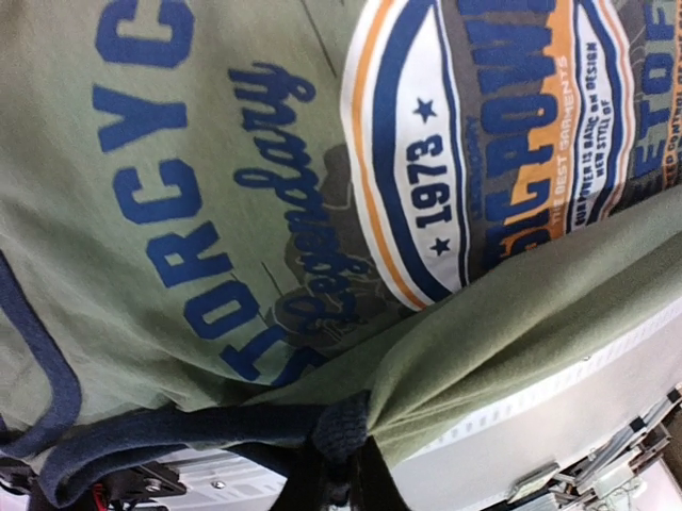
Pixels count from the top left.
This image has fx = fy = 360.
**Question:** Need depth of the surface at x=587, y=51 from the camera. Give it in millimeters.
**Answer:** 93 mm, roughly.

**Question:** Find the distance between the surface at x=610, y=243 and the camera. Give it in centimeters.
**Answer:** Maybe 11.0 cm.

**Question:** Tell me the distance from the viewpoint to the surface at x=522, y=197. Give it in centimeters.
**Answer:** About 12.4 cm.

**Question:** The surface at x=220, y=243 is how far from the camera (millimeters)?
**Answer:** Close to 112 mm.

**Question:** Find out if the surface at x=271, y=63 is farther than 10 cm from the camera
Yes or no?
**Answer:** No

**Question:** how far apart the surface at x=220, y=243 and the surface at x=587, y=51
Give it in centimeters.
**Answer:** It comes to 14.4 cm.

